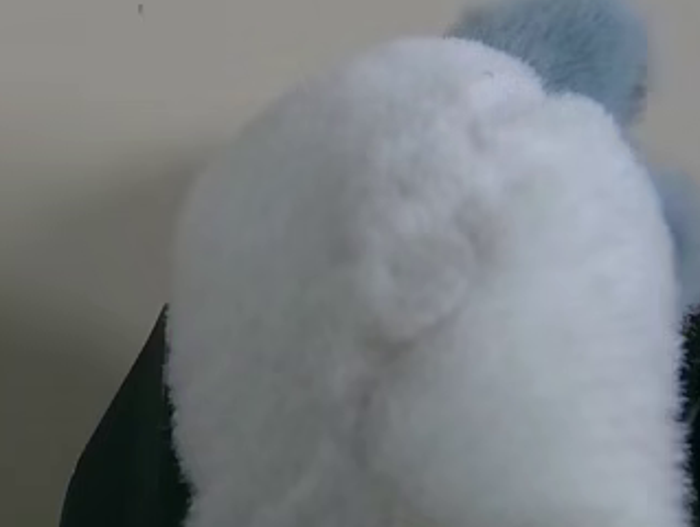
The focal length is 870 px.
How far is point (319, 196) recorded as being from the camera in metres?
0.063

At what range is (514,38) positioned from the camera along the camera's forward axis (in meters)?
0.082

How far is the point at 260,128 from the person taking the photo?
70 mm

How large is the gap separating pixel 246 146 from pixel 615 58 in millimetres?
38

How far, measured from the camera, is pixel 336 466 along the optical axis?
0.192 ft

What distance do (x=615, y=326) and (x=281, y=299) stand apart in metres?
0.023

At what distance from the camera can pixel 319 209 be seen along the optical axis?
62 millimetres

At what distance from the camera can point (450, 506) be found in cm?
5.6

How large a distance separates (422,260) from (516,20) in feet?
0.116

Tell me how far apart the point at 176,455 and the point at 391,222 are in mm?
25

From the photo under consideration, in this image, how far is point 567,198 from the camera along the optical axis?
64mm

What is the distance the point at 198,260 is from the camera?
0.223ft

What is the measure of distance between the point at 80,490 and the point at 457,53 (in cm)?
4.6

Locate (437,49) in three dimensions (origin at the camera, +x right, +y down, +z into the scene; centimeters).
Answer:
(0.7, -1.7, 7.1)

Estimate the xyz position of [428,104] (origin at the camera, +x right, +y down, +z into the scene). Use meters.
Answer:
(0.006, -0.012, 0.065)

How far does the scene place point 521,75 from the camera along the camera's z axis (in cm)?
7.2

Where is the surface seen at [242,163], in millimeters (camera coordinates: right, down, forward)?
(-9, -8, 69)
